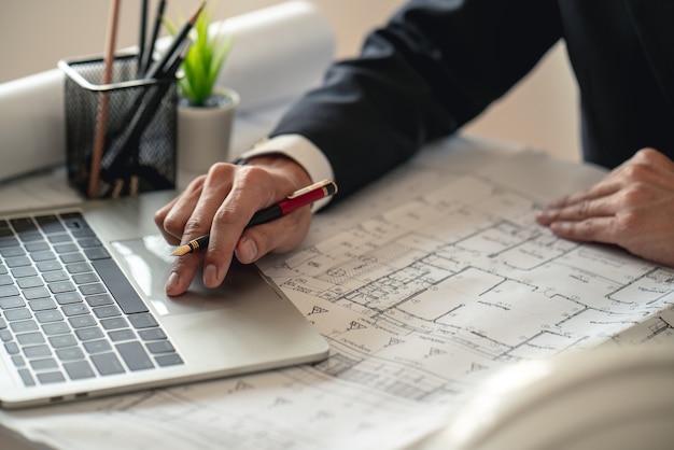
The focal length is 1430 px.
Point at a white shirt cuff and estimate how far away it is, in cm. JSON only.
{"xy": [299, 155], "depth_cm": 114.8}
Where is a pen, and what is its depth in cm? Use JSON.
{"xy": [270, 212], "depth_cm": 105.0}
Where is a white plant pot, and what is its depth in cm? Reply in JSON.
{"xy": [205, 134], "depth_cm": 120.8}
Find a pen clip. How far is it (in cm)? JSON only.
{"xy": [309, 188], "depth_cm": 106.7}
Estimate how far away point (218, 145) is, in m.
1.219
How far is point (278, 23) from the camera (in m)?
1.386
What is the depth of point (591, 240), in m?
1.112
